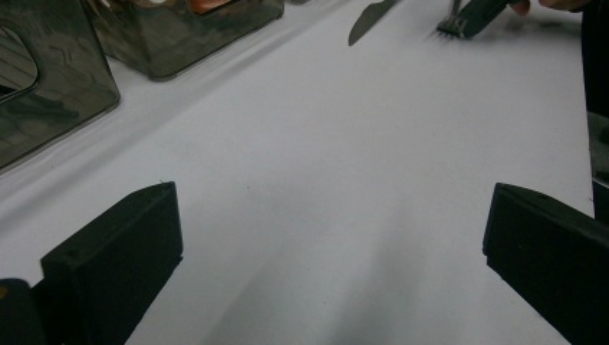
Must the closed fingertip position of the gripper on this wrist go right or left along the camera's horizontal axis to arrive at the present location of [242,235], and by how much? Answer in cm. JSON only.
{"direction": "left", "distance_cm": 3.8}

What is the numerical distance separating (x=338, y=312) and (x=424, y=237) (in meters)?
0.058

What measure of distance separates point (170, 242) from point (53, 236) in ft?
0.292

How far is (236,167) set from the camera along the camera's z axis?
0.167 metres

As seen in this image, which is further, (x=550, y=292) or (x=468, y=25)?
(x=468, y=25)

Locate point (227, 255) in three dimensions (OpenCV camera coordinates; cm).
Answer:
(-3.4, 3.6, 13.5)

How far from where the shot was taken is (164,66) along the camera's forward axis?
0.661 ft

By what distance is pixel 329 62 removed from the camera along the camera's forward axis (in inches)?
9.67

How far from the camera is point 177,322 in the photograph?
0.116 meters

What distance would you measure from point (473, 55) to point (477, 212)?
0.183 metres

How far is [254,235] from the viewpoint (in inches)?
5.62

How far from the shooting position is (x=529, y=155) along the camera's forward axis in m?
0.200

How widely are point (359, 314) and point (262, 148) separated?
0.327 feet

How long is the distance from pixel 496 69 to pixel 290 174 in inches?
8.61

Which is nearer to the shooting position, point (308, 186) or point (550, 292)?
point (550, 292)

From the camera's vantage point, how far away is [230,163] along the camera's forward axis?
169 mm

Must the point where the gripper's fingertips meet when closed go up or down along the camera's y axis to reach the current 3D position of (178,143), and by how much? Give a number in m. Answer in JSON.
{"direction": "up", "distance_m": 0.024}

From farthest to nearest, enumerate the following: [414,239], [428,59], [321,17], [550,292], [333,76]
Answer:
1. [321,17]
2. [428,59]
3. [333,76]
4. [414,239]
5. [550,292]

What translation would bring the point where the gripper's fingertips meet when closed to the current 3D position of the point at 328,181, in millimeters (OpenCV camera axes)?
(3, -2, 54)

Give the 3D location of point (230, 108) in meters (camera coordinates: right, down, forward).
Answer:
(-0.047, -0.041, 0.198)

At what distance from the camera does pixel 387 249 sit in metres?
0.146

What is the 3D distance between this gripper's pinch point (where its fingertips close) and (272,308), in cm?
5.2

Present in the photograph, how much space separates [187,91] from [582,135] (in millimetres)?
276

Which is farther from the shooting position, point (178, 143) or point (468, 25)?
point (468, 25)

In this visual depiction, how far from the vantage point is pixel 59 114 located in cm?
15.9

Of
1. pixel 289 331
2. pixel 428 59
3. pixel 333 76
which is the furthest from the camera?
pixel 428 59

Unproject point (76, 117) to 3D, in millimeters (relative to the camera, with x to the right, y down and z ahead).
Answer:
(-124, -30, 168)
